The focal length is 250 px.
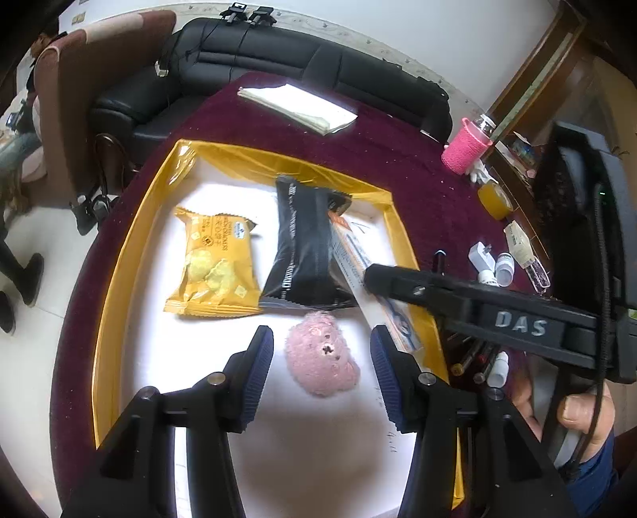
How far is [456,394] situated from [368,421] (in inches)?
4.32

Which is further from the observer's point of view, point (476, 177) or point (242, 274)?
point (476, 177)

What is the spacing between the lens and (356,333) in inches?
7.52

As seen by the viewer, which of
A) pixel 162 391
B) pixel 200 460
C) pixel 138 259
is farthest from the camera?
pixel 138 259

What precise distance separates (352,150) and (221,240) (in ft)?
0.979

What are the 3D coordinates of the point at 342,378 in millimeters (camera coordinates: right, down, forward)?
(15, 71, 148)

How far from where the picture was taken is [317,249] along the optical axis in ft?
0.574

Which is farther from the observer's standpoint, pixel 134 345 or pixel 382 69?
pixel 382 69

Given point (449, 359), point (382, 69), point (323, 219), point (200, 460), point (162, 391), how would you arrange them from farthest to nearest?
point (382, 69) → point (449, 359) → point (323, 219) → point (162, 391) → point (200, 460)

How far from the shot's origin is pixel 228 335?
0.151 metres

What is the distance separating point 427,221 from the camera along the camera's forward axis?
0.338 metres

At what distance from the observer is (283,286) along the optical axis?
16.1 cm

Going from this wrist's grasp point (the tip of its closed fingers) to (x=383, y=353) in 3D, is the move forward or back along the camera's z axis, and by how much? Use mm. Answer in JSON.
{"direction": "back", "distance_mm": 31}

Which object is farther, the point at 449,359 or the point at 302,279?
the point at 449,359

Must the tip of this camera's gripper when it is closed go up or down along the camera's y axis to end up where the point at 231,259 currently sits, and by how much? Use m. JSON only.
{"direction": "up", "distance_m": 0.042}

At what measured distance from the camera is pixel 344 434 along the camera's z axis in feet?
0.471

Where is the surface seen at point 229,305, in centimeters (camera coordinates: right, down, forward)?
(-5.8, 2.3, 14.9)

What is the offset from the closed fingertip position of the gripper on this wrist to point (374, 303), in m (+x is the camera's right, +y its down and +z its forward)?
(0.035, -0.013, 0.021)

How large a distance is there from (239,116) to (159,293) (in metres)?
0.285

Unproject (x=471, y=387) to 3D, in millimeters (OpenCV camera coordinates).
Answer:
(169, 131, 210)

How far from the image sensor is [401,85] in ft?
3.651

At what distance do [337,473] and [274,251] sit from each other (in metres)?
0.180

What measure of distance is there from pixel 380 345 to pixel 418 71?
1.839m

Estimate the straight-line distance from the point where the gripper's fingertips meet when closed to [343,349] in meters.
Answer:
0.030

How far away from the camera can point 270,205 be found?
0.735ft

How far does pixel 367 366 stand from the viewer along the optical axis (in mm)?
180

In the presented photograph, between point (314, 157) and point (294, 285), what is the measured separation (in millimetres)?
222
